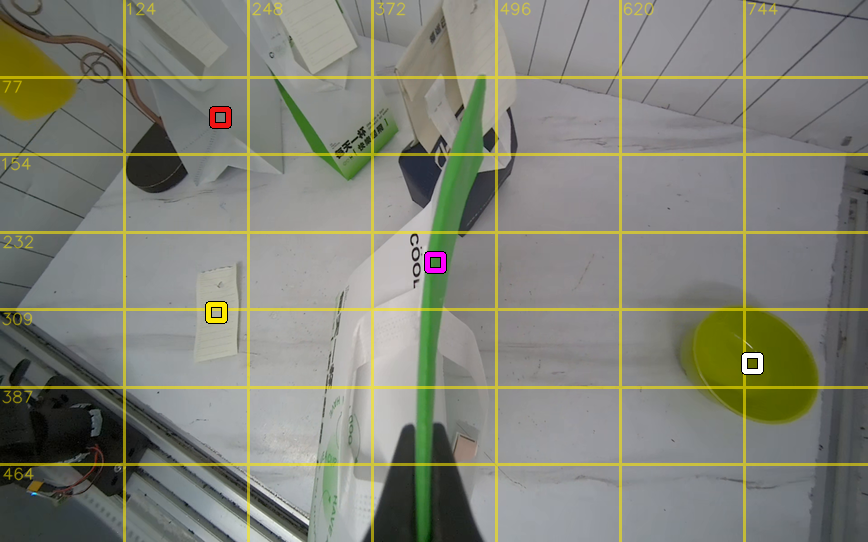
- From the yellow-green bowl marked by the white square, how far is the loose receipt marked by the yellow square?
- Around 70.5 cm
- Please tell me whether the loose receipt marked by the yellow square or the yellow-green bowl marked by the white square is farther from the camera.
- The loose receipt
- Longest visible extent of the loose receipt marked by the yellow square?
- Around 13.2 cm
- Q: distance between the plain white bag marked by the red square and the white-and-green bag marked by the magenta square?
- Around 48.1 cm
